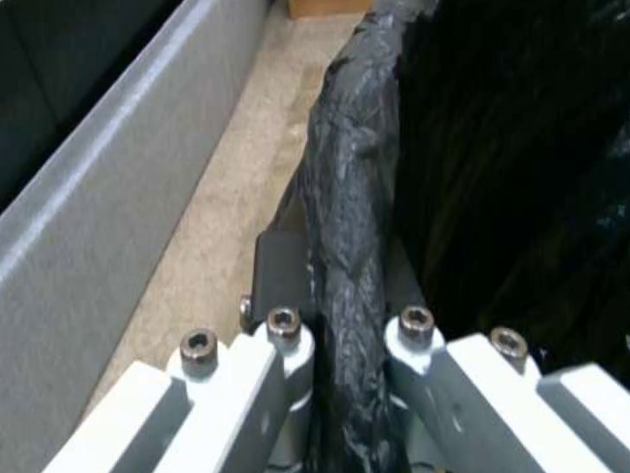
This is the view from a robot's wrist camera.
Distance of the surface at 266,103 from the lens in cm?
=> approximately 84.1 cm
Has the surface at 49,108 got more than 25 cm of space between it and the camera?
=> yes
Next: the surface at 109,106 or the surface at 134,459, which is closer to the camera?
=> the surface at 134,459
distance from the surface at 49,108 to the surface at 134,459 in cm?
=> approximately 48.2 cm
